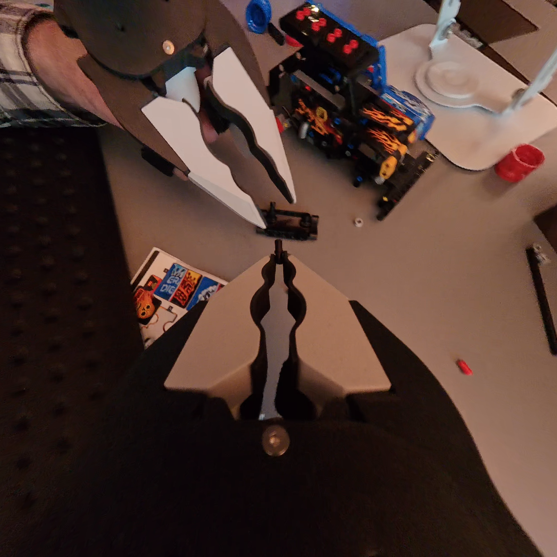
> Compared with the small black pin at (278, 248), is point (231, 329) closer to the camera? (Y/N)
Y.
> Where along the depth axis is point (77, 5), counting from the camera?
Around 12 cm.
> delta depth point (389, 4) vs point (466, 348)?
Around 16 cm.
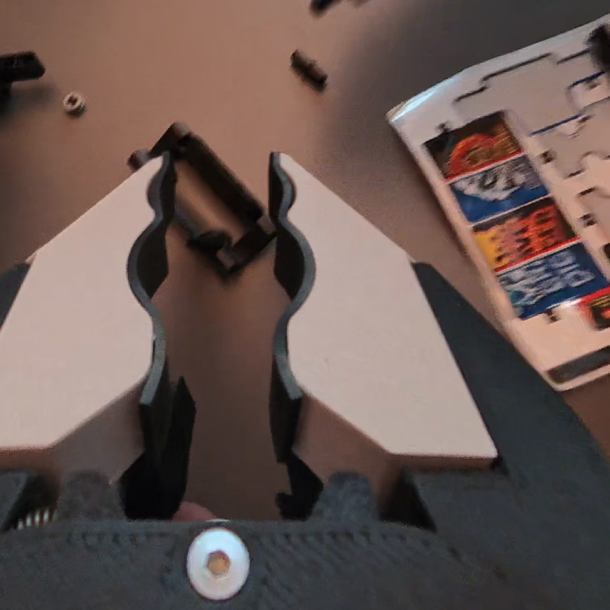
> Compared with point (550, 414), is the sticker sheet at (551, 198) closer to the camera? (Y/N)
N.
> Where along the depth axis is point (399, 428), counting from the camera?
Around 7 cm.
